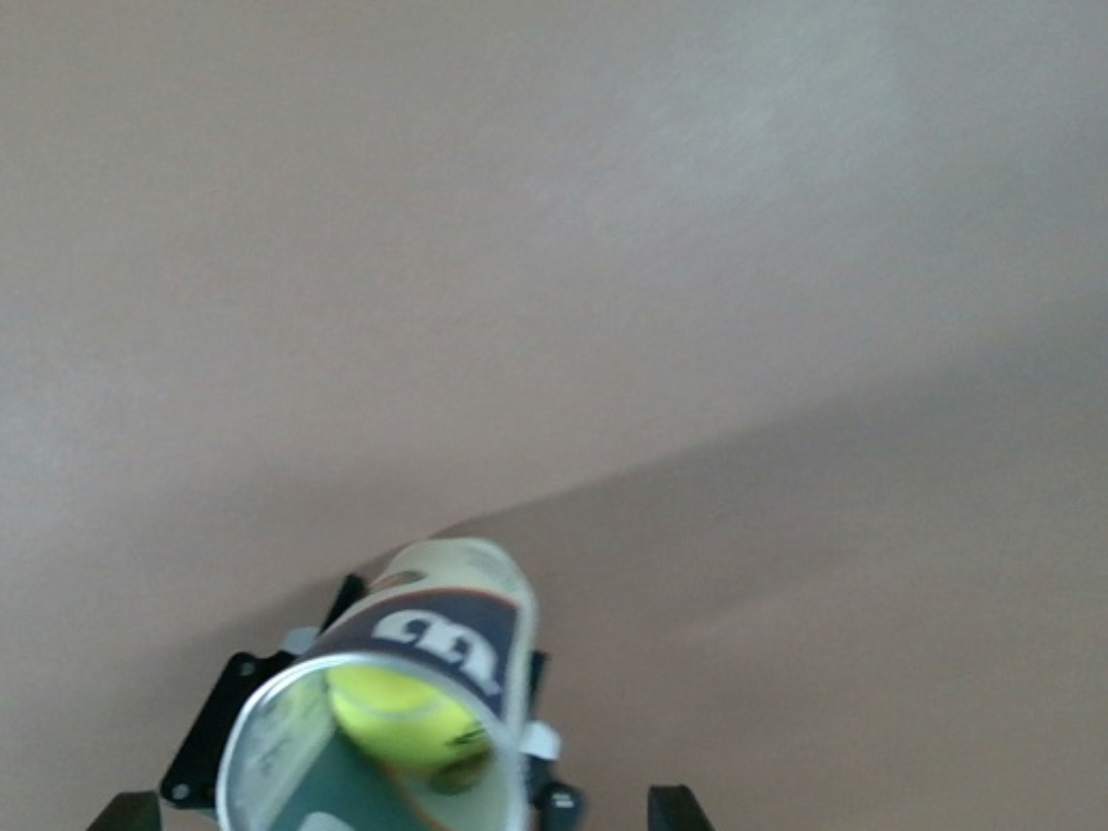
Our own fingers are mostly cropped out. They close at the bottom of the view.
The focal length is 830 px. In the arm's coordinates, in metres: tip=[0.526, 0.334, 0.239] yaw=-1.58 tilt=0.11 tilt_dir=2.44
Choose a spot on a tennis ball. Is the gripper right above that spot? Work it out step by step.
Tennis ball: at (401, 714)
Spot straight below the gripper: (467, 528)
Error right in the image ≈ -0.014 m
Error up in the image ≈ -0.025 m
Image right, in the arm's axes = (cos(yaw), sin(yaw)) = (cos(-1.58), sin(-1.58)) = (-0.009, -1.000)
Image up, in the arm's axes = (-sin(yaw), cos(yaw)) = (1.000, -0.009)
Move = error right × image right + error up × image up = -0.014 × (-0.009, -1.000) + (-0.025) × (1.000, -0.009) = (-0.025, 0.014) m
Target = tip + move = (0.526, 0.334) + (-0.025, 0.014) = (0.501, 0.348) m
Length of the move = √((-0.025)² + 0.014²) = 0.029 m
Lined up (within 0.02 m)? 0.029 ≥ 0.02, so no
